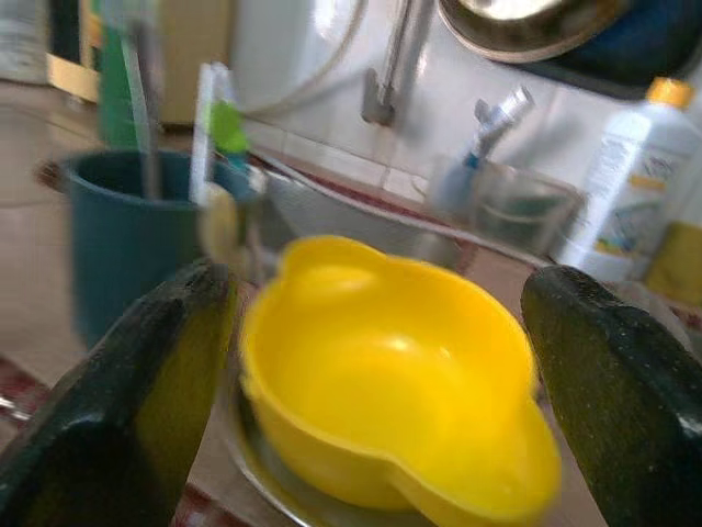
Q: Can you tell how far pixel 279,186 is from the camera? Give it in centimeters.
A: 65.7cm
Q: Farther one, pixel 310,189 or pixel 603,299?
A: Pixel 310,189
Q: Estimate depth: pixel 506,35. Give it in centimeters.
A: 52.3cm
Q: closer one? pixel 260,158 / pixel 218,283
A: Pixel 218,283
